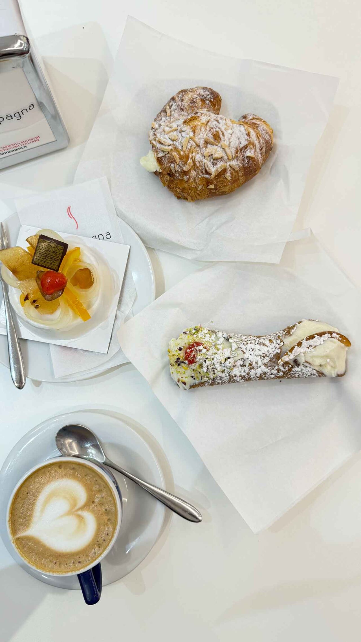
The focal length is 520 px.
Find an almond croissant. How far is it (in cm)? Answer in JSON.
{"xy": [205, 145], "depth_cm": 45.7}
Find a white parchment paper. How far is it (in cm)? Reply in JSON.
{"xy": [259, 413], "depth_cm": 47.5}
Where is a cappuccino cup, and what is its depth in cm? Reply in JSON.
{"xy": [65, 520], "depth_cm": 43.0}
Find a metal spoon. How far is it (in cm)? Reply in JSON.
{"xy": [96, 454], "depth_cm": 46.4}
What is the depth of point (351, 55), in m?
0.520
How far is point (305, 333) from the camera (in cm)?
45.9
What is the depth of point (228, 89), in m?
0.497
